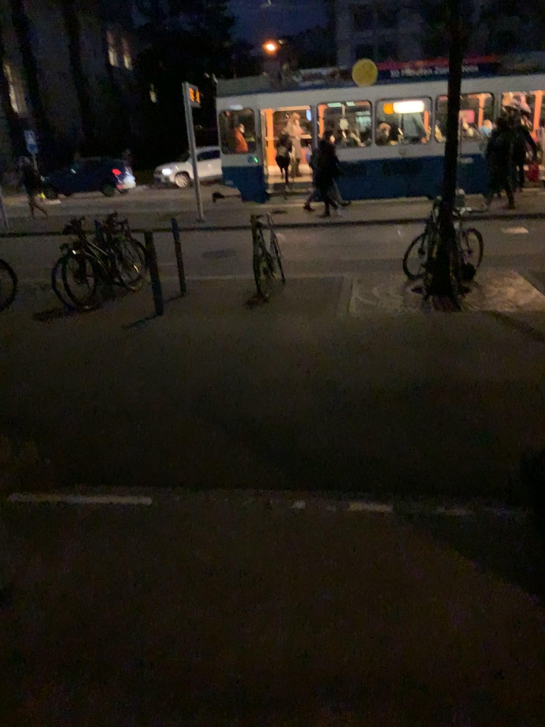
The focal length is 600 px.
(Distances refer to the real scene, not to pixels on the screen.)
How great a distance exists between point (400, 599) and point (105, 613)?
101 cm

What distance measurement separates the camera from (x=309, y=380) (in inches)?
176

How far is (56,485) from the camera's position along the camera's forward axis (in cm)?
309

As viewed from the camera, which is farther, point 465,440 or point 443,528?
point 465,440

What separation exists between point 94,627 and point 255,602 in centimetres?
54

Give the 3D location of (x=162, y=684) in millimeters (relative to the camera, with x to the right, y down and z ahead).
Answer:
(-321, 963, 1761)

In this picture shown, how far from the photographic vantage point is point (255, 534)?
2.44m

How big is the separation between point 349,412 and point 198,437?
0.99 metres

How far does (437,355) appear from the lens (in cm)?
488

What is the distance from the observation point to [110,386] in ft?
14.9

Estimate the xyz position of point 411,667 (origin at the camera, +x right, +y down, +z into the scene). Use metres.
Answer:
(0.41, 0.90, 1.74)

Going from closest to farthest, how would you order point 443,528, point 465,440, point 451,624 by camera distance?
point 451,624 → point 443,528 → point 465,440

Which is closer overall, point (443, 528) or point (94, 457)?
point (443, 528)

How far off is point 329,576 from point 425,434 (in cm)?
159

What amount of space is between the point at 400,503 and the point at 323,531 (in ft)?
1.57

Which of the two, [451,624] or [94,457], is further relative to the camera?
[94,457]

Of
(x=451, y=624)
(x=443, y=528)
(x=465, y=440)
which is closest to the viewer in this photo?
(x=451, y=624)

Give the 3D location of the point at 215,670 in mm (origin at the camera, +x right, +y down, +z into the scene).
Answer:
(-165, 934, 1784)

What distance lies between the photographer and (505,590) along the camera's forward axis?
2029mm

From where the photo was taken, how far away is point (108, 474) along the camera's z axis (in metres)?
3.25

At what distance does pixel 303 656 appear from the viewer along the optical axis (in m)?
1.81

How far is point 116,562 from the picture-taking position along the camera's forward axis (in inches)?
91.0

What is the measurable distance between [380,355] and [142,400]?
195 centimetres
